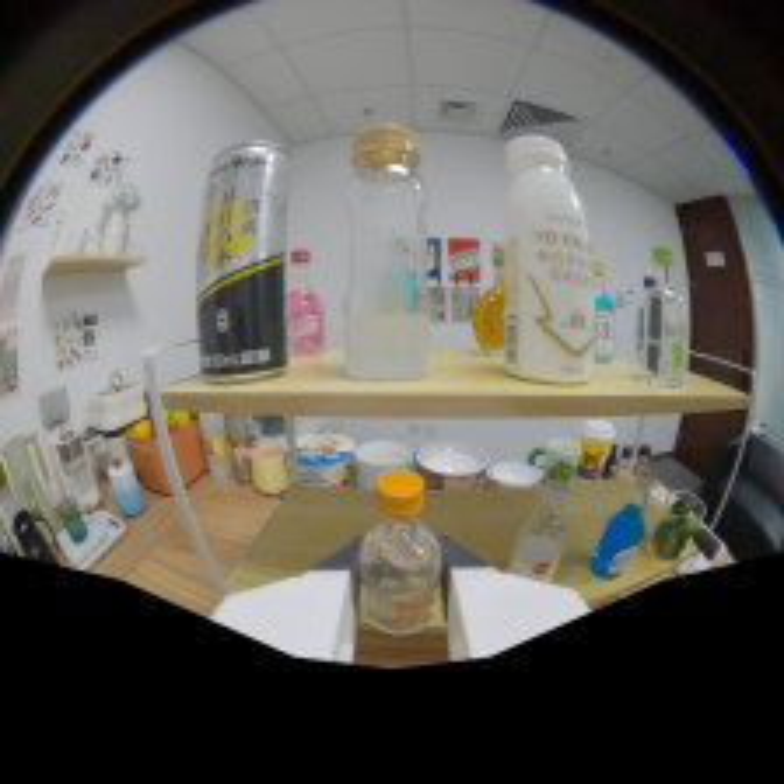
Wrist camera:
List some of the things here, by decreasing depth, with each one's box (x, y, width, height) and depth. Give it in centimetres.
1. white bowl: [416, 441, 74, 49], 61.1 cm
2. white bowl: [486, 462, 56, 24], 60.7 cm
3. green glass mug: [528, 438, 53, 45], 58.6 cm
4. orange storage basket: [126, 420, 80, 77], 57.9 cm
5. pink bottle: [287, 248, 39, 109], 25.0 cm
6. yellow glass bottle: [472, 242, 36, 112], 24.5 cm
7. blue bottle: [595, 262, 21, 102], 22.0 cm
8. blue bottle: [592, 466, 62, 112], 16.7 cm
9. glass bottle with gold cap: [343, 122, 87, 260], 14.1 cm
10. black and silver can: [196, 140, 94, 242], 12.9 cm
11. white yogurt bottle: [504, 136, 91, 246], 12.3 cm

